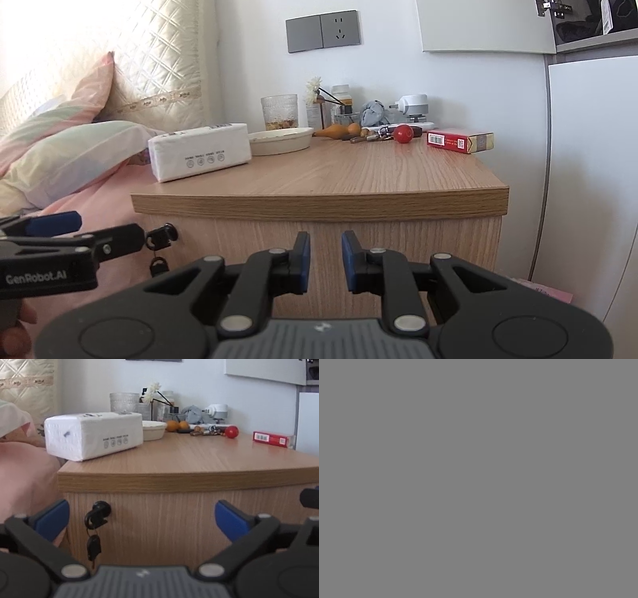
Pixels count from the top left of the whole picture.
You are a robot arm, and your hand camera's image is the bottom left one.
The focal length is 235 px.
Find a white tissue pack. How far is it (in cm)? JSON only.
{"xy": [92, 435], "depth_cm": 29.9}
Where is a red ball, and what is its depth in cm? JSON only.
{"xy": [232, 432], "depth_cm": 49.5}
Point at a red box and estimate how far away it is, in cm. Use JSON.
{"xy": [273, 438], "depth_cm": 42.5}
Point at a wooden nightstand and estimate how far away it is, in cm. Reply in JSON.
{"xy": [178, 458], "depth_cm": 32.3}
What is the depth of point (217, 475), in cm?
26.4
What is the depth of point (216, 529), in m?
0.29
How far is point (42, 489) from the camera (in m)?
0.39
